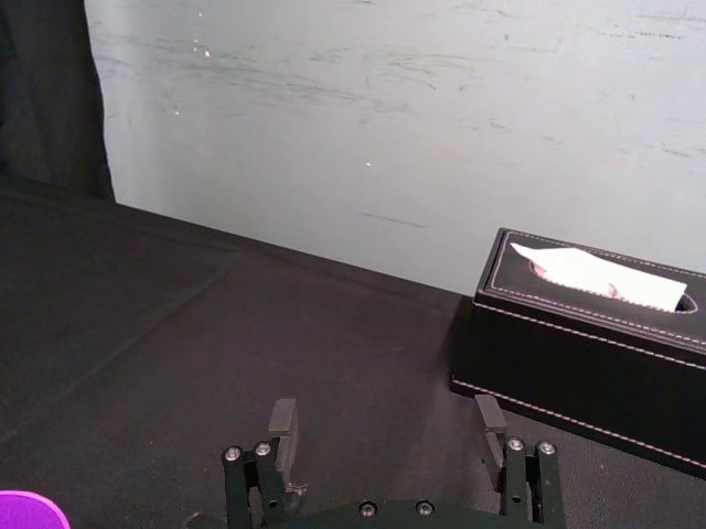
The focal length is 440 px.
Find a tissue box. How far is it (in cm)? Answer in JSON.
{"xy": [609, 369], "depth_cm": 28.3}
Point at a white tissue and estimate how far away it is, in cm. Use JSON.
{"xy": [569, 267], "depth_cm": 32.7}
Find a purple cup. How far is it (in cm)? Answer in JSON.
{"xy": [23, 509], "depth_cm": 16.2}
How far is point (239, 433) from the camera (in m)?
0.295
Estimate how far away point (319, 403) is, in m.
0.323
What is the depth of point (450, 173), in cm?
68.2
